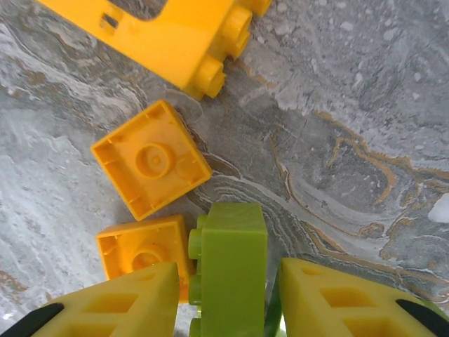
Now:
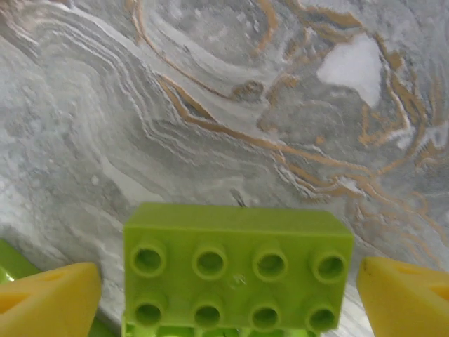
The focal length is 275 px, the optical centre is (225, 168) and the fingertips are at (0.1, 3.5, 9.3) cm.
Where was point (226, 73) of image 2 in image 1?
[355, 218]
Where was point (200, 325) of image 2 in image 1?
out of view
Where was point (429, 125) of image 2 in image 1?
out of view
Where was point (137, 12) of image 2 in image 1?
[288, 179]
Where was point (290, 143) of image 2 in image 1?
[406, 268]
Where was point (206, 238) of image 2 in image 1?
out of view
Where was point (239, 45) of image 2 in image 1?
[365, 198]
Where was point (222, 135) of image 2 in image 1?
[351, 263]
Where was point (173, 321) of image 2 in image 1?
out of view
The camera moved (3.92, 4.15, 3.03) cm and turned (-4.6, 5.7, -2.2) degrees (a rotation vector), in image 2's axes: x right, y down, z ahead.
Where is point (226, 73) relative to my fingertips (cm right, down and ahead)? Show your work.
Match in image 1: (355, 218)
Lens distortion: small
Corrected for the turn = (355, 218) rotated by (4.6, -5.7, 2.2) degrees = (320, 198)
Disparity in y = 198 - 73 = 125 px
Pixels from centre = 198 - 168 = 30 px
Depth = (focal length * move down - pixels from centre * move ahead) / disparity = (275 * 4.15 - 30 * 3.03) / 125 = (1141.25 - 90.9) / 125 = 1050.35 / 125 = 8.4 cm
Right of the camera = (x - centre x) * depth / focal length = (226 - 225) * 8.4 / 275 = 0.0 cm
Down from the camera = (y - centre y) * depth / focal length = (73 - 168) * 8.4 / 275 = -2.9 cm
From the fingertips = (right, down, depth) - fingertips = (0.0, -2.9, 8.4) - (0.1, 3.5, 9.3) = (-0.1, -6.4, -0.9) cm
Between the fingers? no
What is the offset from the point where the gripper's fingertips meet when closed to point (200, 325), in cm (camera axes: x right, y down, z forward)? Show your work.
Match in image 1: out of view, so can't triangulate
Estimated depth: about 7.7 cm
Right of the camera = (x - centre x) * depth / focal length = (200 - 225) * 7.7 / 275 = -0.7 cm
Down from the camera = (y - centre y) * depth / focal length = (325 - 168) * 7.7 / 275 = 4.4 cm
From the fingertips = (right, down, depth) - fingertips = (-0.7, 4.4, 7.7) - (0.1, 3.5, 9.3) = (-0.8, 0.9, -1.6) cm
Between the fingers? yes
